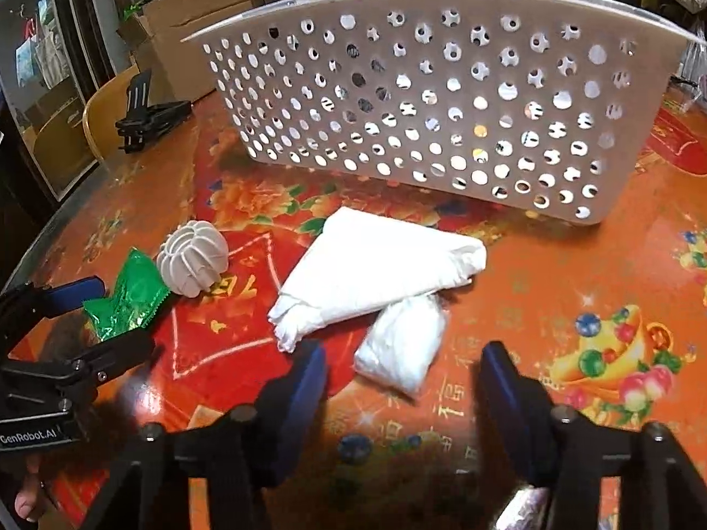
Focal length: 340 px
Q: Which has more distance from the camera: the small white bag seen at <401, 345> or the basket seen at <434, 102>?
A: The basket.
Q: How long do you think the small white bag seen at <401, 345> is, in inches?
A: 1.5 in.
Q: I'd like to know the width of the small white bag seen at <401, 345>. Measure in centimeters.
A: 2.6 cm.
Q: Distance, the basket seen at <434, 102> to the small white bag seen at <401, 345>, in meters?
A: 0.105 m.
